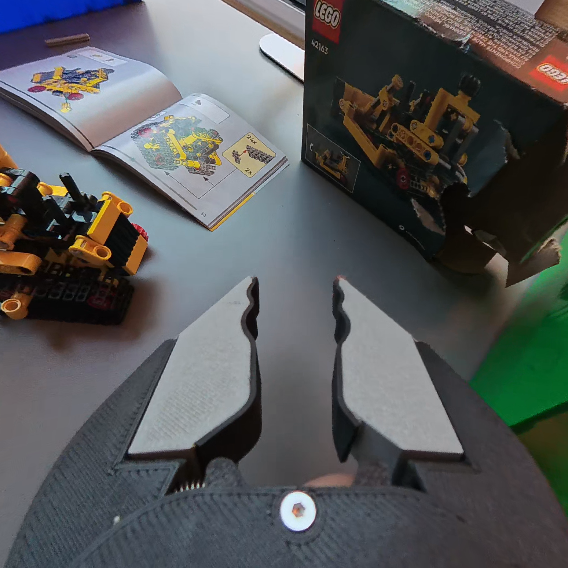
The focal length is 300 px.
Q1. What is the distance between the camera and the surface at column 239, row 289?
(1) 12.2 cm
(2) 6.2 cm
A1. (1)

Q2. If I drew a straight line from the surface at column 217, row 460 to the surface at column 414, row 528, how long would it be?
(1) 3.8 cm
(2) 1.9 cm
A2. (1)

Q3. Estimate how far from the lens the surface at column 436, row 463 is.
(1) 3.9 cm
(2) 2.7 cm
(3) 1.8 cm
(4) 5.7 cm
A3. (4)

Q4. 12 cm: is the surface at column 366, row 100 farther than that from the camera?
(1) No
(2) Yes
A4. (2)

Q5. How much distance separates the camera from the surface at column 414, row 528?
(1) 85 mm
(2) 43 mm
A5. (2)

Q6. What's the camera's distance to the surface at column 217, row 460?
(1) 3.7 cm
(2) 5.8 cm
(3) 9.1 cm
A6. (2)

